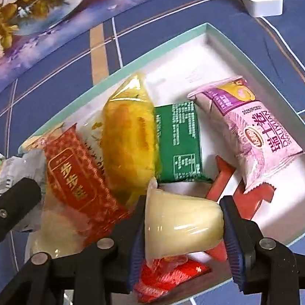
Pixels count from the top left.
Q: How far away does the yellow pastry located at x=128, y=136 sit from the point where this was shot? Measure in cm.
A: It's about 17.6cm away.
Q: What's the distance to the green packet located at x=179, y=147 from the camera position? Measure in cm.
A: Depth: 19.0cm.
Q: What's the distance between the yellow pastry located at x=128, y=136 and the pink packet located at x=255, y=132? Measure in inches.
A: Best guess: 3.9in.
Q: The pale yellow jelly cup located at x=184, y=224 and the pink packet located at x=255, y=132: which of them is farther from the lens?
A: Farther: the pink packet
